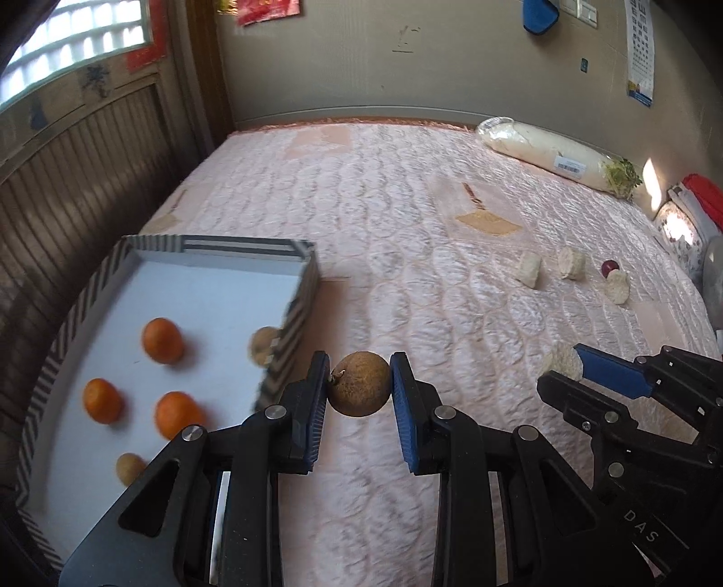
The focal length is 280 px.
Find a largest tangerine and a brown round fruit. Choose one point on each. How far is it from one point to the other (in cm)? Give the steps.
Largest tangerine: pixel (176, 410), depth: about 12.0 cm
Brown round fruit: pixel (360, 388), depth: about 10.0 cm
Offset across the image: about 10.4 cm
Depth offset = 12.0 - 10.0 = 2.0 cm
Total distance = sqrt(offset across the image^2 + depth offset^2) = sqrt(10.4^2 + 2.0^2) = 10.6 cm
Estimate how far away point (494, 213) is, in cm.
26.9
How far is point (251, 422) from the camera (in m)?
0.07
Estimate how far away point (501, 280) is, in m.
0.21
